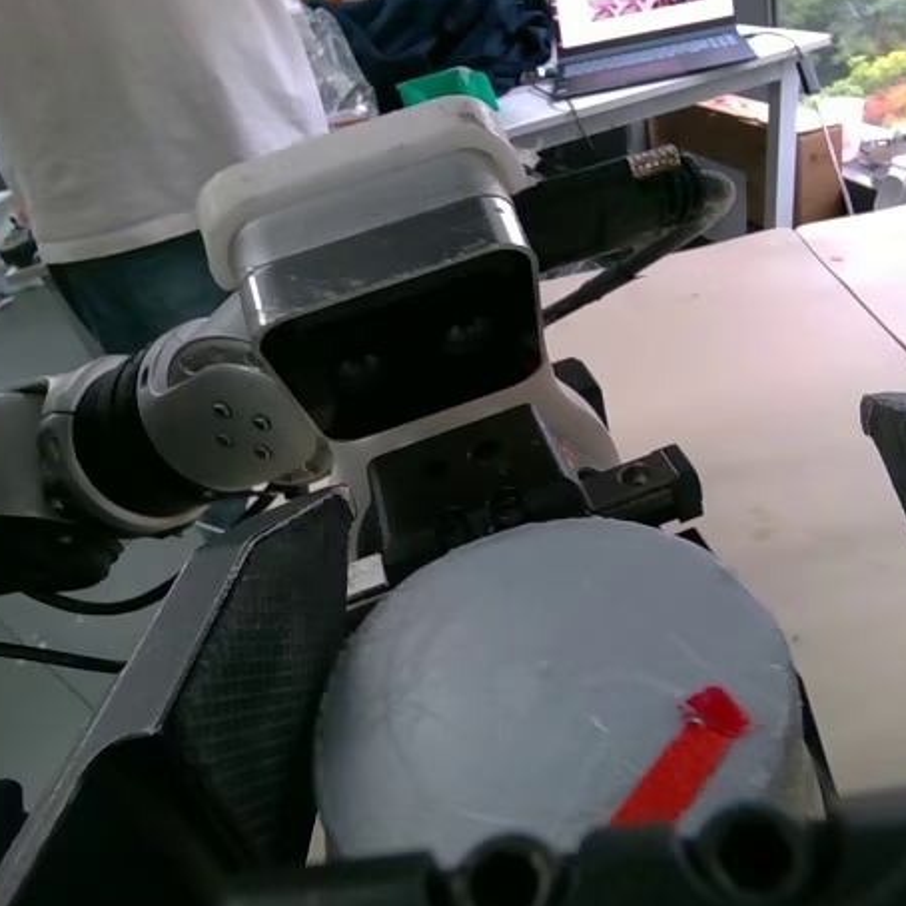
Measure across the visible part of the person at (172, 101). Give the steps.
True span ≈ 38.2 cm
Endpoints: (0, 171), (304, 49)
Span in the image = sqrt((304 - 0)^2 + (171 - 49)^2) = 328 px
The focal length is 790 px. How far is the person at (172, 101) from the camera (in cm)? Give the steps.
Depth = focal length * true span / span in the image = 790 * 38.2 / 328 = 92.0 cm
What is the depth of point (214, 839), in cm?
6.4
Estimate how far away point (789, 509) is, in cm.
38.8
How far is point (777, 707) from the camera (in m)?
0.07
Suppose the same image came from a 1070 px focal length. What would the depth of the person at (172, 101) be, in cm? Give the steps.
Depth = focal length * true span / span in the image = 1070 * 38.2 / 328 = 124.6 cm
